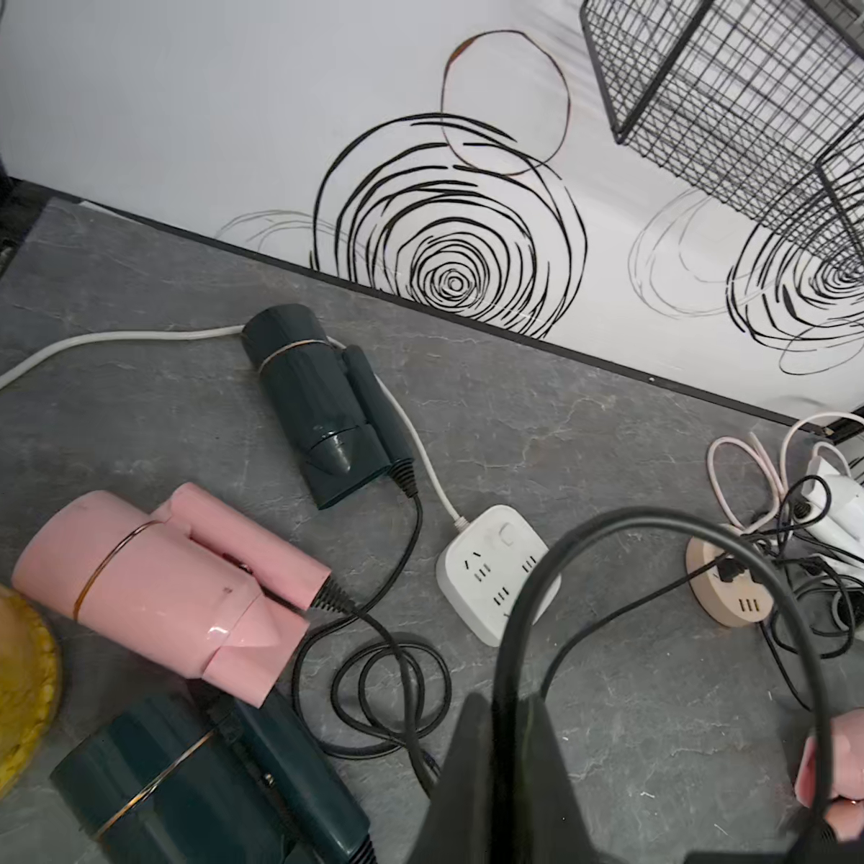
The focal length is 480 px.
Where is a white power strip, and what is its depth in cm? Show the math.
Position in the image: (488, 562)
Endpoints: (461, 616), (515, 511)
Span in the image = √((515 - 461)² + (616 - 511)²) = 118 px
Actual span ≈ 10.3 cm
Distance = focal length · actual span / span in the image = 480 · 10.3 / 118 = 41.9 cm
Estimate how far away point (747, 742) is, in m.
0.502
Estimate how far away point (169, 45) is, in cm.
38.9
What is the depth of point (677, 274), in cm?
60.6
